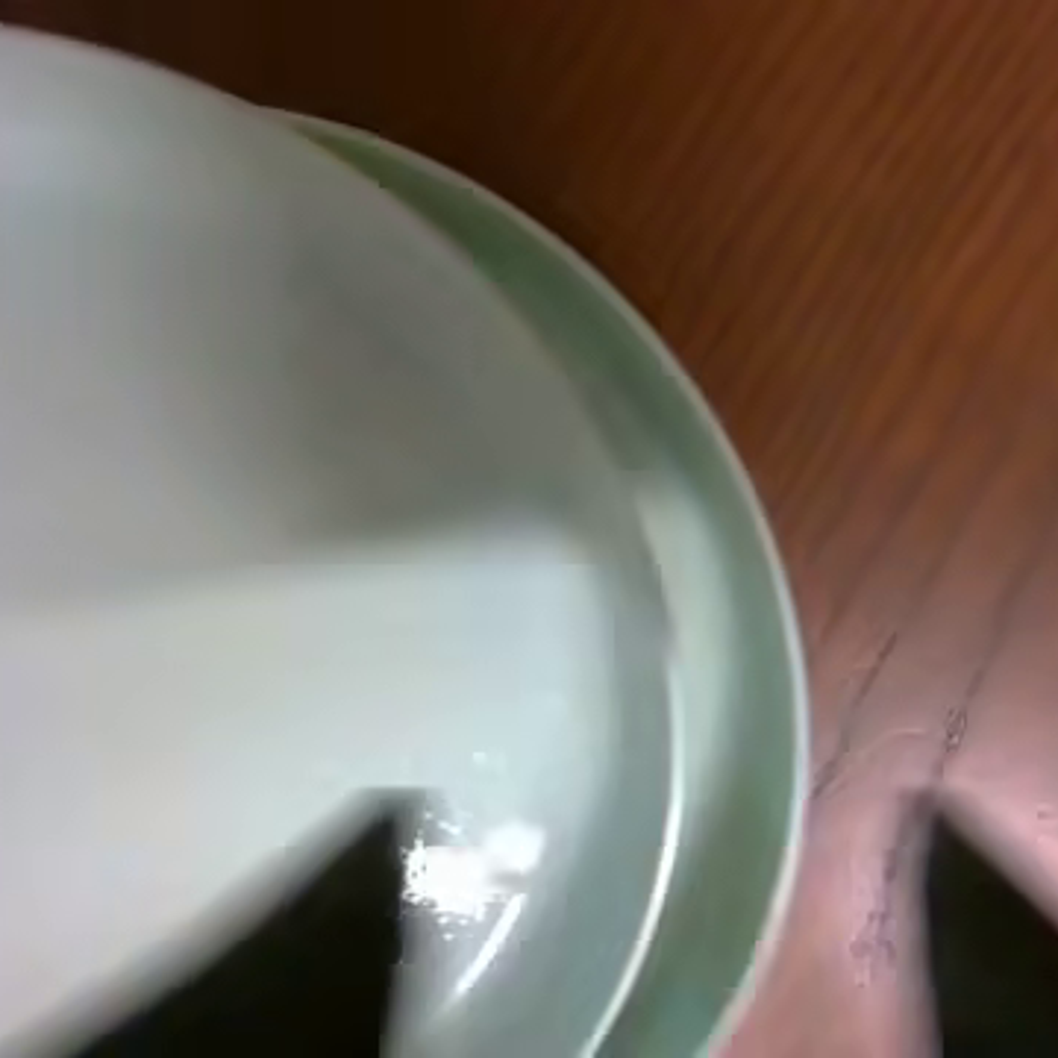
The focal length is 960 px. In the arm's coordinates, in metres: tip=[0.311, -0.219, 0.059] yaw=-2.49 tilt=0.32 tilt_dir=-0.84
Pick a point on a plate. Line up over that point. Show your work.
Plate: at (186, 562)
Spot straight below the gripper: (662, 709)
Gap right in the image ≈ -0.073 m
Gap up in the image ≈ 0.023 m
Image right, in the arm's axes = (cos(yaw), sin(yaw)) = (cos(-2.49), sin(-2.49)) = (-0.795, -0.606)
Image up, in the arm's axes = (-sin(yaw), cos(yaw)) = (0.606, -0.795)
Move = gap right × image right + gap up × image up = -0.073 × (-0.795, -0.606) + 0.023 × (0.606, -0.795) = (0.072, 0.026) m
Target = tip + move = (0.311, -0.219) + (0.072, 0.026) = (0.383, -0.193) m
Distance to move = √(0.072² + 0.026²) = 0.077 m
Already lined up (within 0.02 m)? 0.077 ≥ 0.02, so no
